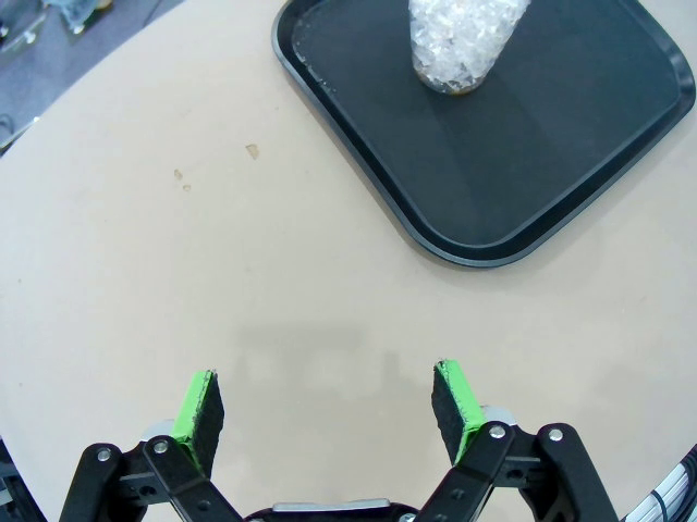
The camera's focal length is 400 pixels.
1. If I'm looking through this camera, how far away is point (211, 84)? Report lengths in inches.
Roughly 10.7 in.
2. Depth of point (625, 200) from the viewer? Report lengths in inches.
That's 9.5 in.
3. How do point (381, 314) and point (56, 37) compare, which is closer to the camera?
The closer one is point (381, 314).
4. Between point (505, 258) and point (381, 314), what's the distance? Report lengths in inches.
Roughly 3.4 in in a straight line.
5. Straight-line distance, point (625, 200) to point (47, 474)? Report lengths in inches.
Roughly 21.2 in.
6. Please give distance of point (56, 37) from point (536, 108). Report lengths in inches.
They're about 79.0 in apart.
7. What's the z-distance of point (536, 108) from the camera? Report lengths in inches.
I'd estimate 9.8 in.
8. Tell me how far into the scene point (505, 258) sits, measured from the camera. Report lengths in inches.
It's roughly 9.3 in from the lens.
